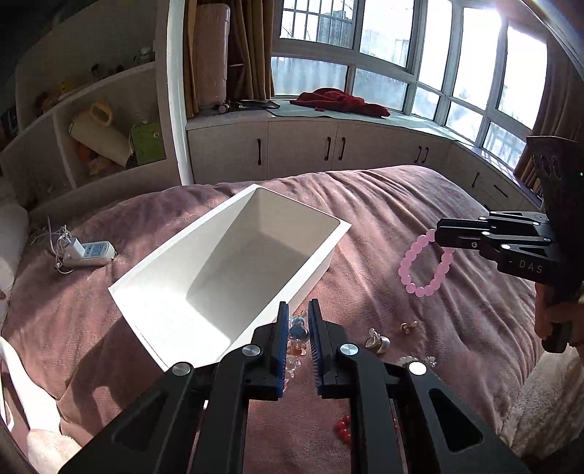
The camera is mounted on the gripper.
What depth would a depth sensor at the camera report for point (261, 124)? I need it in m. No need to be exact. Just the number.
0.86
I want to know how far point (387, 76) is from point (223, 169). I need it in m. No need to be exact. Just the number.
1.61
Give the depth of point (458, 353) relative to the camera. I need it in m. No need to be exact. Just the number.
0.26
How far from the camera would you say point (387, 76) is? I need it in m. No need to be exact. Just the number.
1.33
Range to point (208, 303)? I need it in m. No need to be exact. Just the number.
0.32
